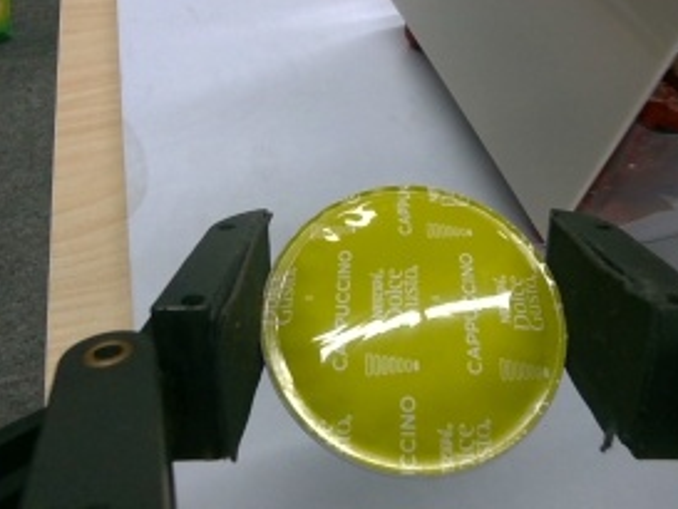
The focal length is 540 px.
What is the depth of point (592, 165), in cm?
15.1
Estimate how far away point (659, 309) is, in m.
0.068
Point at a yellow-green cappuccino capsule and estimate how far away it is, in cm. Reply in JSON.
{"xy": [413, 328], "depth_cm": 8.0}
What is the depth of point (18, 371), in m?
0.794
